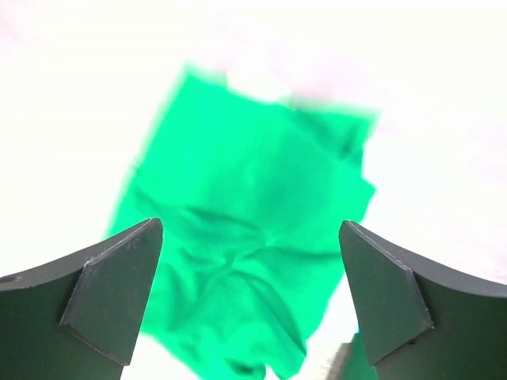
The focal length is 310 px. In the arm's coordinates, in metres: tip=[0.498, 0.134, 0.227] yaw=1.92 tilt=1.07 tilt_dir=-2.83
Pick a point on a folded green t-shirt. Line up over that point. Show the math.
Folded green t-shirt: pixel (253, 261)
Spot straight below the gripper: (241, 237)
Gap right in the image: about 0.011 m
Gap up in the image: about -0.020 m
Image right, in the arm's axes = (cos(yaw), sin(yaw)) = (cos(1.92), sin(1.92)) = (-0.342, 0.940)
Image up, in the arm's axes = (-sin(yaw), cos(yaw)) = (-0.940, -0.342)
Move = gap right * image right + gap up * image up = 0.011 * (-0.342, 0.940) + (-0.020) * (-0.940, -0.342) = (0.015, 0.017) m
Goal = tip + move = (0.498, 0.134) + (0.015, 0.017) = (0.513, 0.151) m
Distance to move = sqrt(0.015^2 + 0.017^2) = 0.023 m
Lined up to begin with (within 0.02 m)? 0.023 >= 0.02, so no
